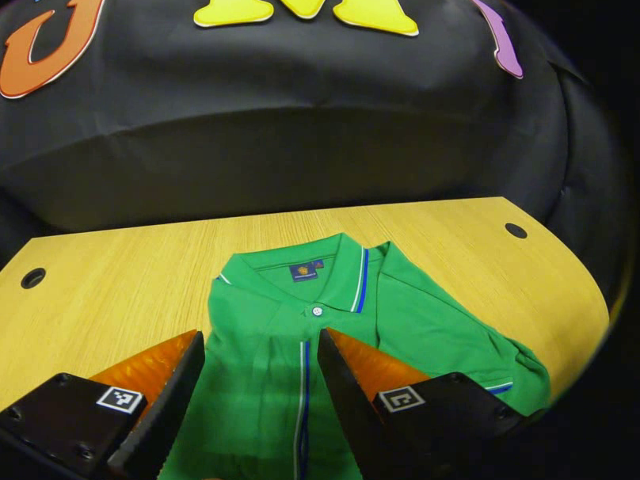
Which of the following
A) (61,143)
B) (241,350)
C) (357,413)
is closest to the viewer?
(357,413)

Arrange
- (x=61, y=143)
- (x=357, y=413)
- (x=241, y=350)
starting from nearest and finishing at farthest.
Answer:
1. (x=357, y=413)
2. (x=241, y=350)
3. (x=61, y=143)

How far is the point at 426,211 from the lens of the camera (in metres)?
0.389

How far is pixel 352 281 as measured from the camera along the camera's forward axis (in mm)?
237

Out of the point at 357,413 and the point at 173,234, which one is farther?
the point at 173,234

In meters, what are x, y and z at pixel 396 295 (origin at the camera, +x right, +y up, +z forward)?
(0.072, -0.056, 0.223)

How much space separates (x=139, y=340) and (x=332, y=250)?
217 millimetres

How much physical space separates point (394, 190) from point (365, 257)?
0.611 feet

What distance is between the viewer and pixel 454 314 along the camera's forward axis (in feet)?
0.658

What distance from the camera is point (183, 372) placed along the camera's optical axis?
89 millimetres

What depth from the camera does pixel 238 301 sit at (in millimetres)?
204

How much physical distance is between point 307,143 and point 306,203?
101 mm

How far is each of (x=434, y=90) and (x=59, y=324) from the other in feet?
1.947

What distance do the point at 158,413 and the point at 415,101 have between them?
434 mm

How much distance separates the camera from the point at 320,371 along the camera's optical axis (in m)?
0.154

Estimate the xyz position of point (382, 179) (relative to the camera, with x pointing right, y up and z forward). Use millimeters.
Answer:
(102, 105, 380)

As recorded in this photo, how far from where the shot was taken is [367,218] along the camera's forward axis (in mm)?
357

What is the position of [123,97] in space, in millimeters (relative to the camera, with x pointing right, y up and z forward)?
(-240, 218, 204)

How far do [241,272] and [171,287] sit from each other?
7.6 cm

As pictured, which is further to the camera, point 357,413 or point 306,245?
point 306,245

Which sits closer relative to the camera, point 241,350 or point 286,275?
point 241,350

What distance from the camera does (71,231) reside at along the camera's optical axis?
0.290 meters

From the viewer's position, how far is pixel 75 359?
11.8 cm
